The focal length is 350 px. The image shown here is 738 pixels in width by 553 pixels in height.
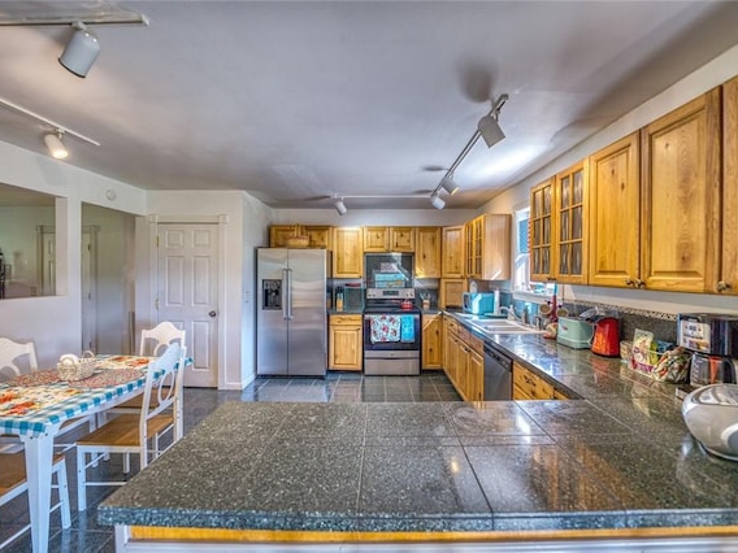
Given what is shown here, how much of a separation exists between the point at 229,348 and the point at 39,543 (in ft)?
8.79

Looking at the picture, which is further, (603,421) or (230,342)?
(230,342)

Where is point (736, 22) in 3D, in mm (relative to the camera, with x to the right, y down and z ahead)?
(1426, -986, 1328)

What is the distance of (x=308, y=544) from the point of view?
893mm

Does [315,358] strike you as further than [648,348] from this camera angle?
Yes

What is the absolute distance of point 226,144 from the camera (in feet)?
9.05

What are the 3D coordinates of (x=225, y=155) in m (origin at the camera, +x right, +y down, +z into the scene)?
(-1.20, -1.02, 3.01)

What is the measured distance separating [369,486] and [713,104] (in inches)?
71.2

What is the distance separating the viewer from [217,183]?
4011 millimetres

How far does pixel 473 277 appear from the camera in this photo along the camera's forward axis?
457 centimetres

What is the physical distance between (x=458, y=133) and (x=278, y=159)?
5.07ft

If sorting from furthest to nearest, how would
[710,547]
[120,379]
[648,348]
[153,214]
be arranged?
1. [153,214]
2. [120,379]
3. [648,348]
4. [710,547]

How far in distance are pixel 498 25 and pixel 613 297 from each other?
192 cm

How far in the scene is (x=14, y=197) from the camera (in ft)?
14.1

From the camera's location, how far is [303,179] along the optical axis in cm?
378

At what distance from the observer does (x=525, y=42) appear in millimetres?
1473

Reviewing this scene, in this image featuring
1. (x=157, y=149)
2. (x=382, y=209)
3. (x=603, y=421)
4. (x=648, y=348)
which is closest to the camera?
(x=603, y=421)

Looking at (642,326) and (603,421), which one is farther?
(642,326)

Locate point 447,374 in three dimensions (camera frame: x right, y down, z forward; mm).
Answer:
(1050, 1302, 4674)

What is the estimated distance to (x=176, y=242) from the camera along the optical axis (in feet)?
14.5

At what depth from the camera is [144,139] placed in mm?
2676

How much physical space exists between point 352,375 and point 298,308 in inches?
47.5

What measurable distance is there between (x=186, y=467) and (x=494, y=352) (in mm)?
2321
